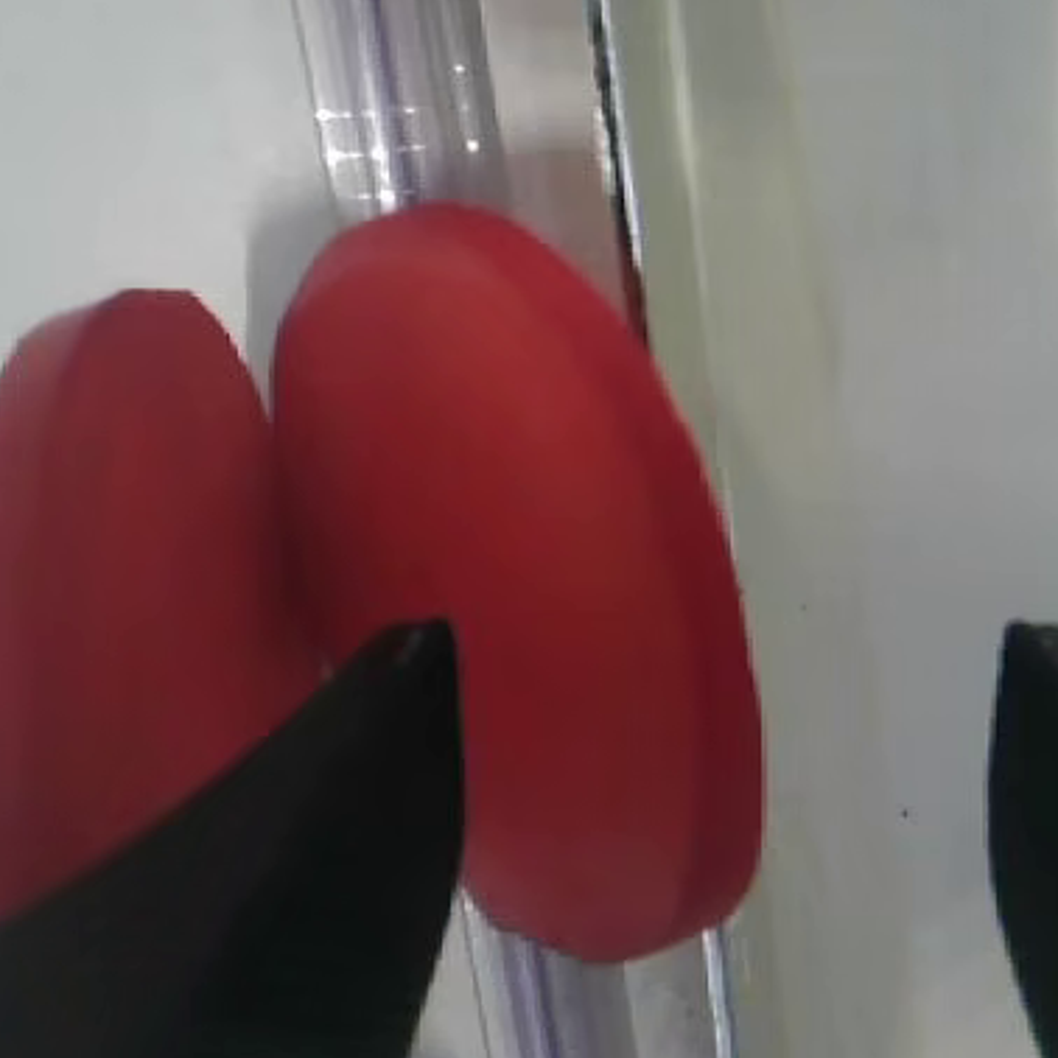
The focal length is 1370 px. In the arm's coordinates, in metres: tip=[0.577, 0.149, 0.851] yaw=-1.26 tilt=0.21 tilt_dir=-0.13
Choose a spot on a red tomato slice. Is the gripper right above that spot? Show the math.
Red tomato slice: at (488, 463)
Going straight down, the gripper lands at: (730, 677)
Gap right in the picture ~ -0.020 m
Gap up in the picture ~ 0.018 m
Picture right, in the arm's axes = (cos(yaw), sin(yaw)) = (cos(-1.26), sin(-1.26)) = (0.306, -0.952)
Picture up, in the arm's axes = (-sin(yaw), cos(yaw)) = (0.952, 0.306)
Move = gap right * picture right + gap up * picture up = -0.020 * (0.306, -0.952) + 0.018 * (0.952, 0.306) = (0.011, 0.025) m
New position = tip + move = (0.577, 0.149) + (0.011, 0.025) = (0.588, 0.174) m
Length of the move = sqrt(0.011**2 + 0.025**2) = 0.027 m
Lined up (within 0.02 m)? 0.027 >= 0.02, so no
